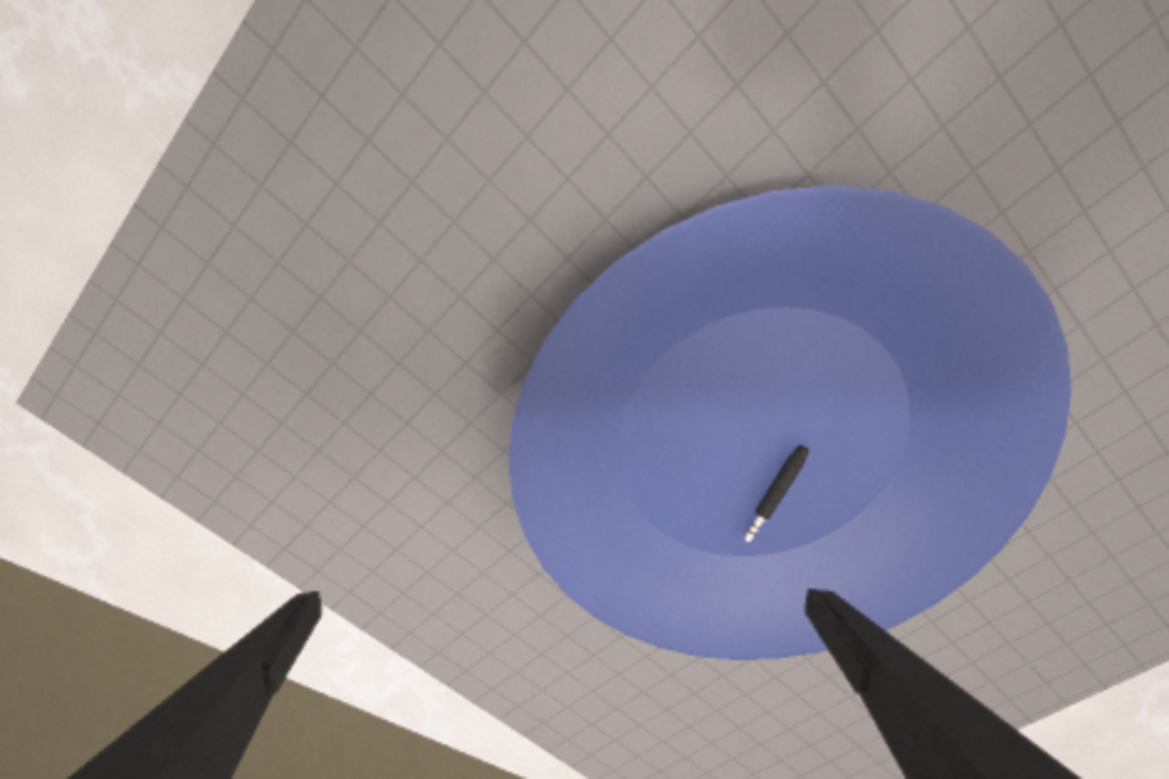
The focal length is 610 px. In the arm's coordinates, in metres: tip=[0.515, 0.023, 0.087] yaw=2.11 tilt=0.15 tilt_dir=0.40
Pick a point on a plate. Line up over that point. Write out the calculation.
Plate: at (764, 372)
Where the gripper would land: (562, 406)
Gap right in the image ≈ 0.075 m
Gap up in the image ≈ 0.007 m
Image right, in the arm's axes = (cos(yaw), sin(yaw)) = (cos(2.11), sin(2.11)) = (-0.513, 0.858)
Image up, in the arm's axes = (-sin(yaw), cos(yaw)) = (-0.858, -0.513)
Move = gap right × image right + gap up × image up = 0.075 × (-0.513, 0.858) + 0.007 × (-0.858, -0.513) = (-0.044, 0.061) m
Target = tip + move = (0.515, 0.023) + (-0.044, 0.061) = (0.471, 0.084) m
Length of the move = √((-0.044)² + 0.061²) = 0.075 m
Lined up before moving (within 0.02 m)? 0.075 ≥ 0.02, so no
